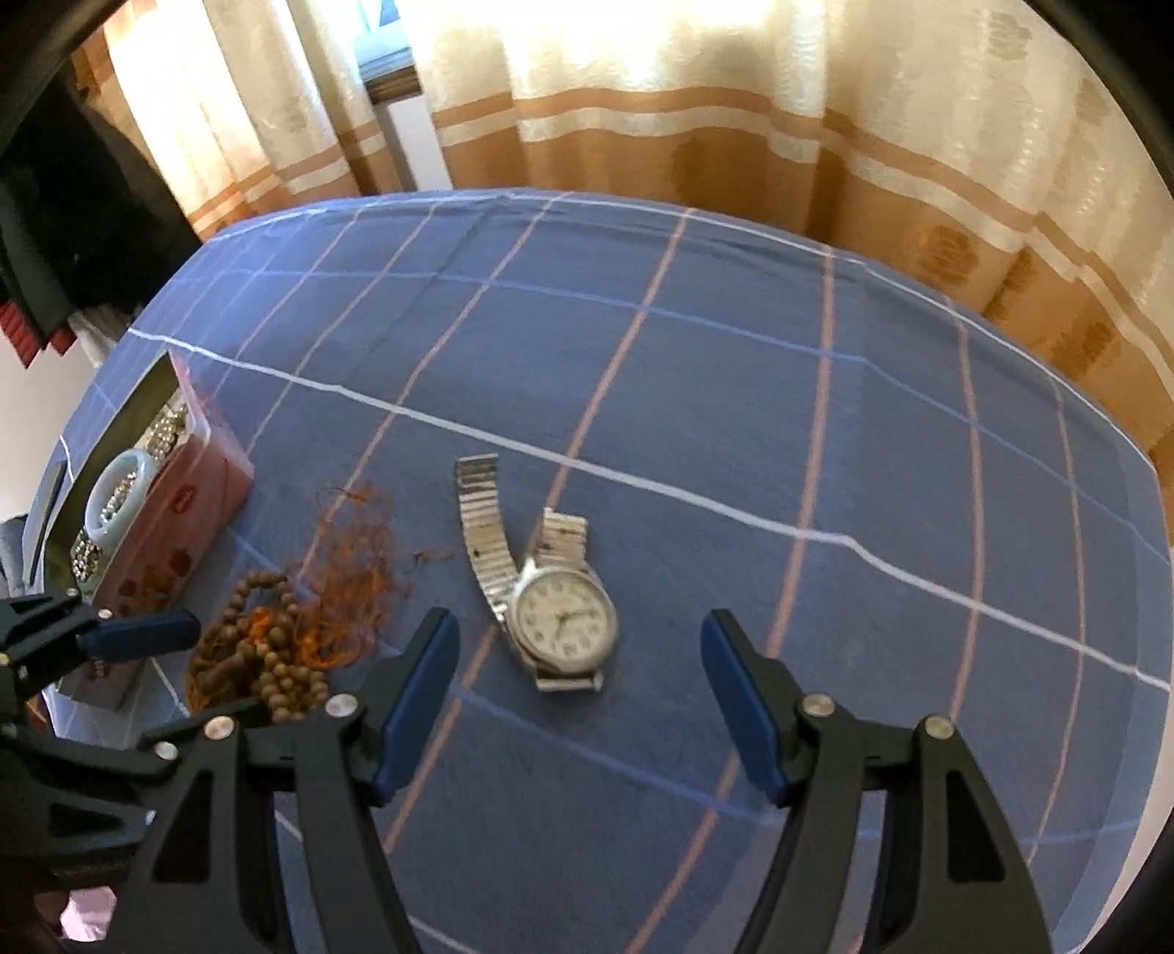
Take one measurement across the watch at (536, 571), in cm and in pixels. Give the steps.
Physical size ≈ 3.7 cm
Endpoints: (481, 589), (585, 556)
Size in the image = √((585 - 481)² + (589 - 556)²) = 109 px
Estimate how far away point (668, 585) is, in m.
0.143
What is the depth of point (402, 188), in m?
0.686
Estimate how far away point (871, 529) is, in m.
0.140
